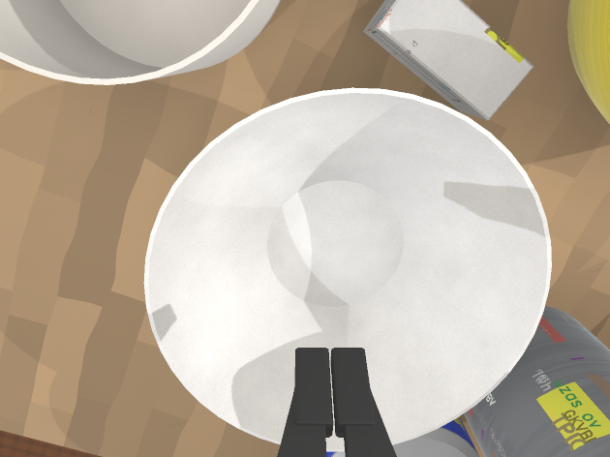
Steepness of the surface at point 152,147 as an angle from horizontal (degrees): 0 degrees
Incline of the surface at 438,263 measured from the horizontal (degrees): 44 degrees
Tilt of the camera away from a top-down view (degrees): 21 degrees
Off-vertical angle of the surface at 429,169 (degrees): 43 degrees
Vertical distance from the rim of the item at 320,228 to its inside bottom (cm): 4.8 cm
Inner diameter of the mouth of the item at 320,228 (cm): 14.6 cm
